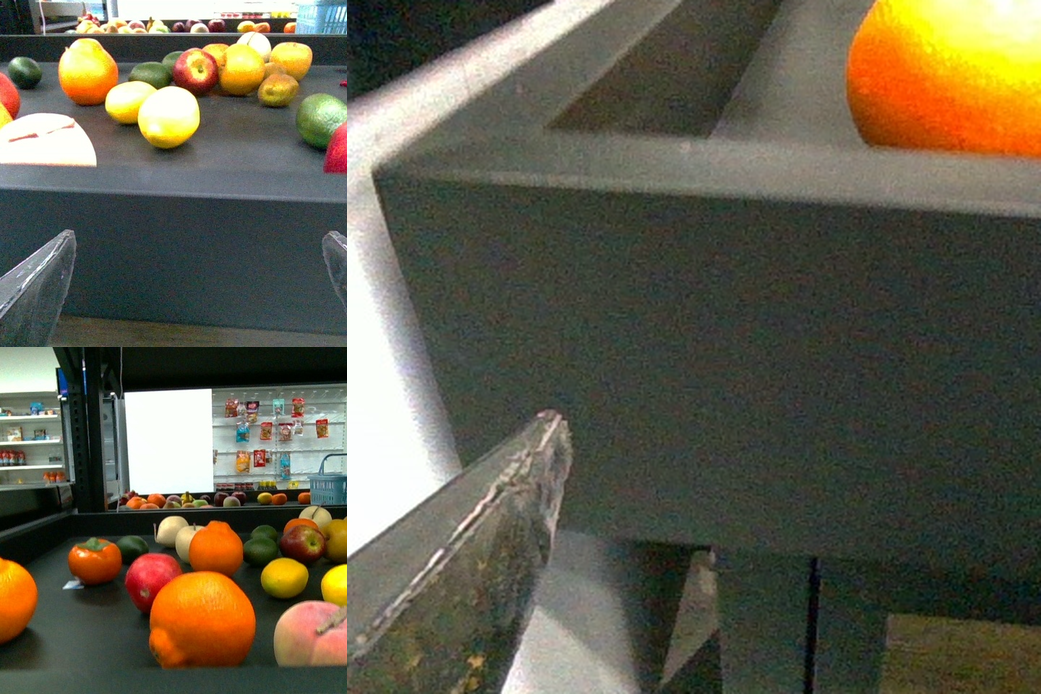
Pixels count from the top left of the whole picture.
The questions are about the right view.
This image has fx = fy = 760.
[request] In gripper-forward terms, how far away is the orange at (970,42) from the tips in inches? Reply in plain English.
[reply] Roughly 6.6 inches.
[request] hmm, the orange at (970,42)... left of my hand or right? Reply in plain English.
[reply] Confirmed: right.
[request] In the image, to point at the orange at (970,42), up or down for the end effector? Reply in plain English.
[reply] Nudge it up.
